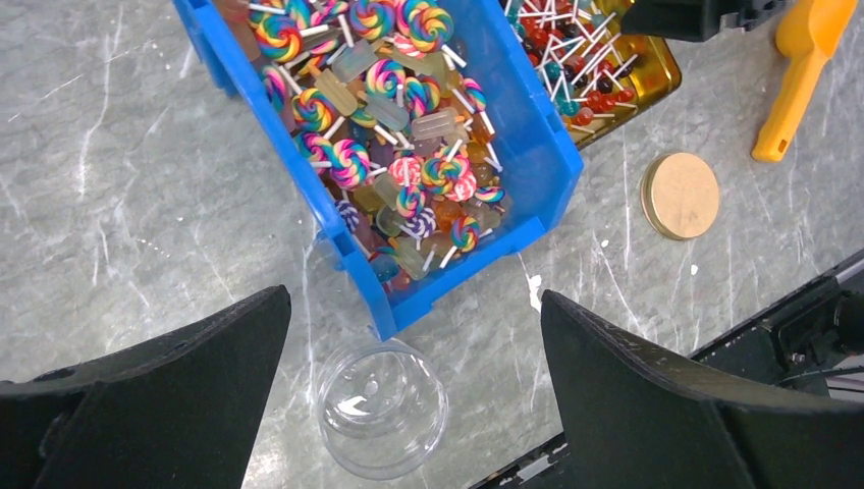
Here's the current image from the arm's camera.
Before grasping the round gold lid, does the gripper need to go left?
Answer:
Nope
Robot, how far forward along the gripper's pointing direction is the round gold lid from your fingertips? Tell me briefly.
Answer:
Estimated 0.229m.
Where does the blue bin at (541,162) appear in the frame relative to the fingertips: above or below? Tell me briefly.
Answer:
The blue bin at (541,162) appears above the fingertips in the frame.
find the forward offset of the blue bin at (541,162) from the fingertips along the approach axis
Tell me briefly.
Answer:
Looks like 0.137m.
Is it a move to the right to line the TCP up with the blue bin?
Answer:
Yep
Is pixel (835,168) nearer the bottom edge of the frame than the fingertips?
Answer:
Nope.
